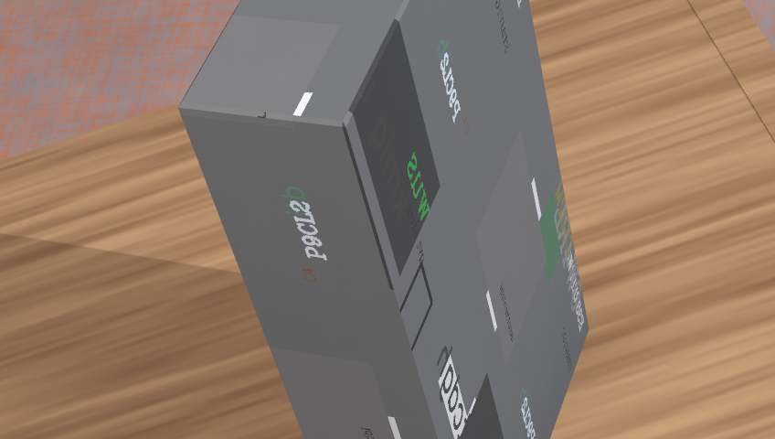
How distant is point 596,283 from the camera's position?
21.31 inches

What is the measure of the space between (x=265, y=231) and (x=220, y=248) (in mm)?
200

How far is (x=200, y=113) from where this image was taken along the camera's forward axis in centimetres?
36.1

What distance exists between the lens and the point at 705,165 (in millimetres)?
565

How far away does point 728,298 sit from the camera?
52.8 cm

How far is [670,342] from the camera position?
521 millimetres

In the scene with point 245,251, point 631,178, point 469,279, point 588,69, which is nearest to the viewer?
point 245,251

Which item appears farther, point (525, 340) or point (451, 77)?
point (525, 340)

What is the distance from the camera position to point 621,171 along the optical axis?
1.870 feet

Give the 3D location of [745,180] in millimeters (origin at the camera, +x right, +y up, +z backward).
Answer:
(108, 12, -558)

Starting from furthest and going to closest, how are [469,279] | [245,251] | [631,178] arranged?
[631,178] → [469,279] → [245,251]

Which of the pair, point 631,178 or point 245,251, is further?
point 631,178

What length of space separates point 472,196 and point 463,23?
4.2cm

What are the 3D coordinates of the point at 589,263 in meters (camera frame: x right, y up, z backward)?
(0.060, -0.013, -0.547)

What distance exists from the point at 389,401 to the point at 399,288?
0.040m

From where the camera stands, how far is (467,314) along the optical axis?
42.8cm

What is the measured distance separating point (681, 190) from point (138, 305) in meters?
0.170

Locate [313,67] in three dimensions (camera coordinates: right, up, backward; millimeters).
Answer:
(-14, 30, -361)

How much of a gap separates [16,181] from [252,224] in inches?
10.16

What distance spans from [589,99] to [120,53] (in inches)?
24.62

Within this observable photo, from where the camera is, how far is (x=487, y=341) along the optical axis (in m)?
0.444

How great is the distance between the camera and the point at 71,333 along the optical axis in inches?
22.40

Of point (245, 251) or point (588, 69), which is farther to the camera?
point (588, 69)
